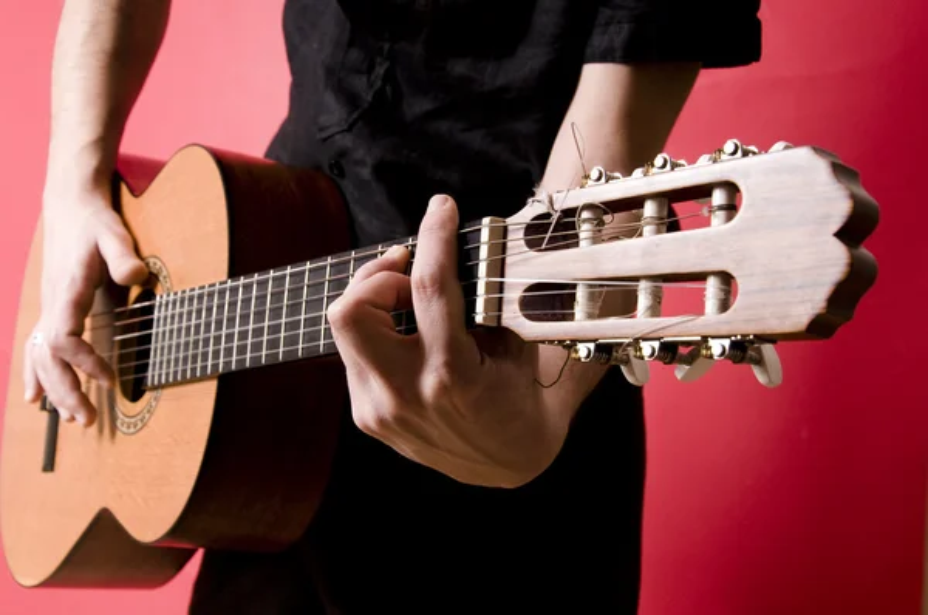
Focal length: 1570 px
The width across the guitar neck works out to six centimetres.
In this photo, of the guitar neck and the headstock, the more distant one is the guitar neck.
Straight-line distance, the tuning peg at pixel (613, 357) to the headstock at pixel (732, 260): eight centimetres.
